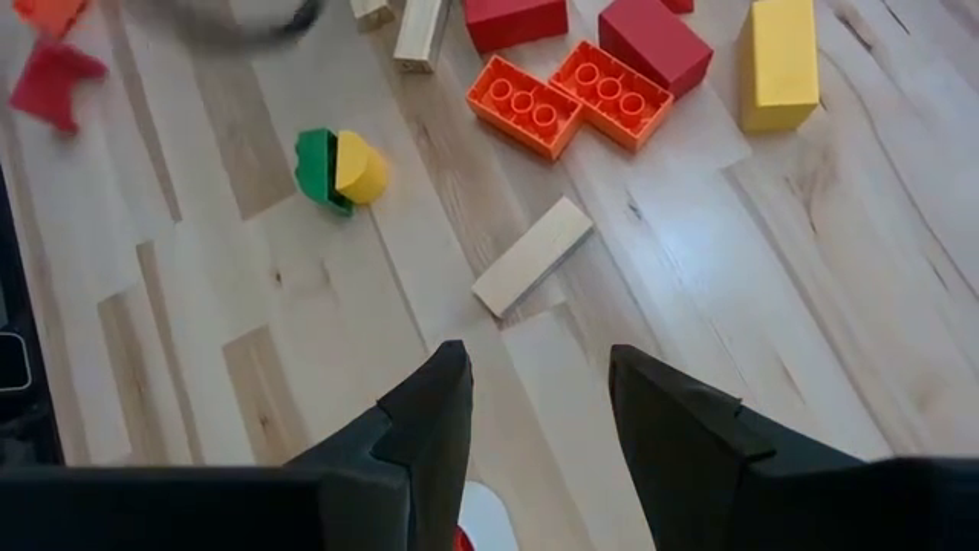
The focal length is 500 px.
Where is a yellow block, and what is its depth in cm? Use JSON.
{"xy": [361, 167], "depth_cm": 30.0}
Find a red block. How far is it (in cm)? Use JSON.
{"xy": [511, 28], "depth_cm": 30.6}
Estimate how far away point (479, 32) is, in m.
0.308
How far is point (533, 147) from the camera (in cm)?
30.1
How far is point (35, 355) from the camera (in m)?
0.361
